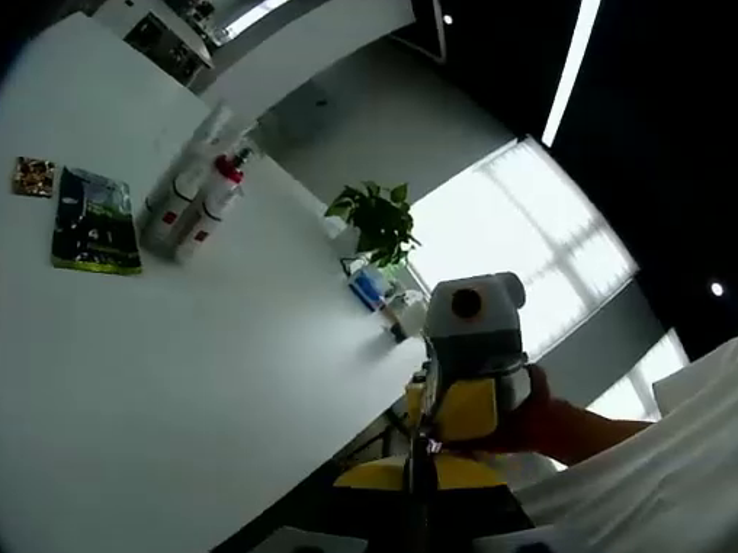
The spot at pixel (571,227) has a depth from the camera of 2253 millimeters.
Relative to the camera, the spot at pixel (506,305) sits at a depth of 213 millimeters.
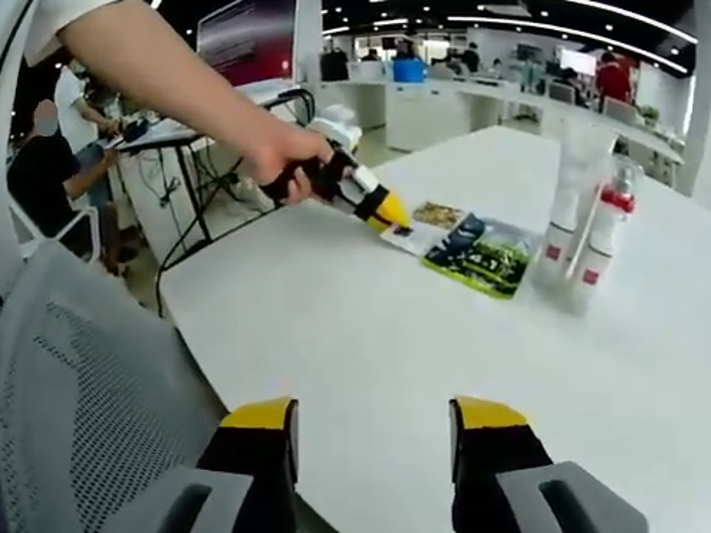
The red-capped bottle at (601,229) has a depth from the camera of 212 millimeters.
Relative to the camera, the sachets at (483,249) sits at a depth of 363 millimeters.
